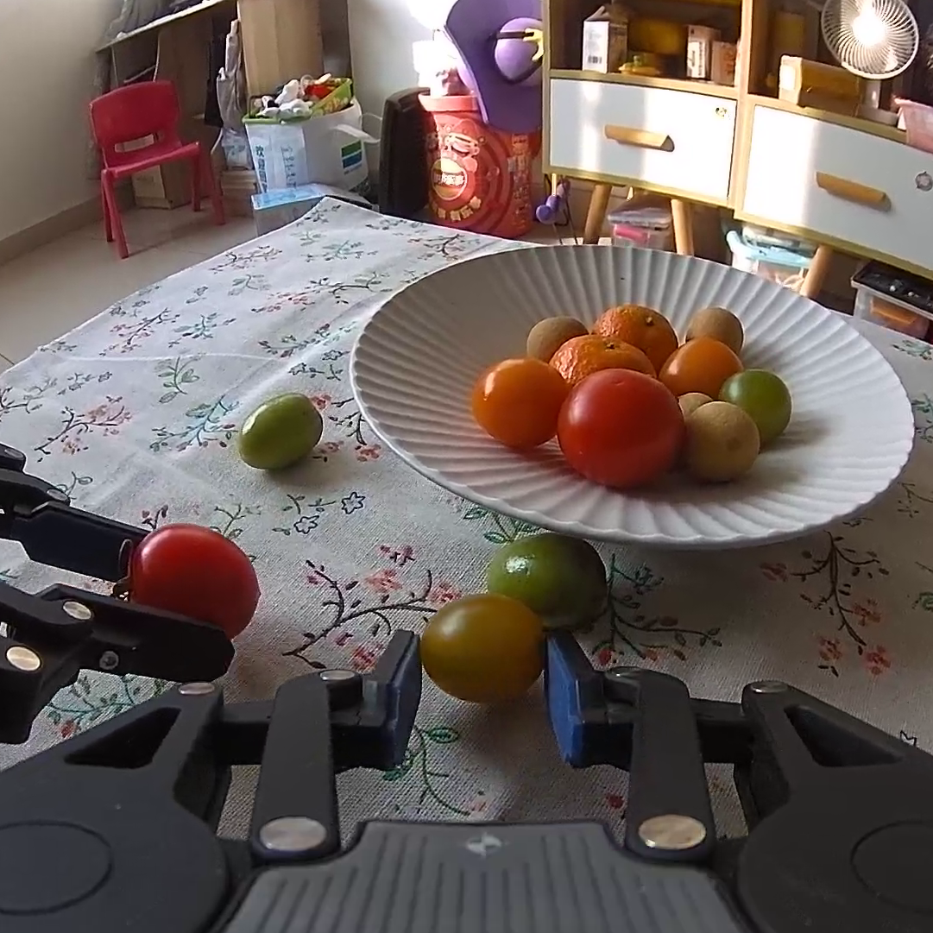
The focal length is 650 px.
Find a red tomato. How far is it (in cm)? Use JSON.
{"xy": [622, 422], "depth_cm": 18.3}
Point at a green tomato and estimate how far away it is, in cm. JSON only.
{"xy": [281, 430], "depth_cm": 23.3}
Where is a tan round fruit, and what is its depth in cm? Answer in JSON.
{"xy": [723, 434], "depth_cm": 18.7}
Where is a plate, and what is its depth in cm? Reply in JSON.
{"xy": [425, 344], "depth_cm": 24.6}
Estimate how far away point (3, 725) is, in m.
0.09
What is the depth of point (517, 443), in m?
0.20
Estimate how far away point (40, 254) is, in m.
1.70
